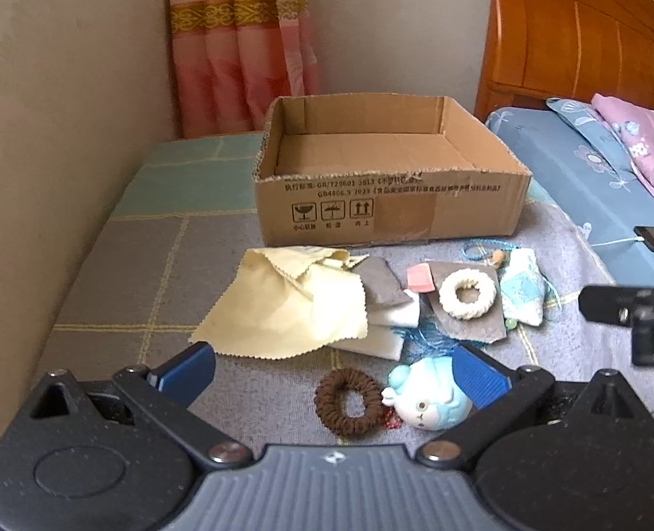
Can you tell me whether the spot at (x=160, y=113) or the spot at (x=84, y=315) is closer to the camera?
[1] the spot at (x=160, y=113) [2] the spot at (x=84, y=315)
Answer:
[2]
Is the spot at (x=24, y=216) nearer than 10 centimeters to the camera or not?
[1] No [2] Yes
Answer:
[1]
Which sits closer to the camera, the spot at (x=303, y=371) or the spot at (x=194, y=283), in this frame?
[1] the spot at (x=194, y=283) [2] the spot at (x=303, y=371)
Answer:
[2]
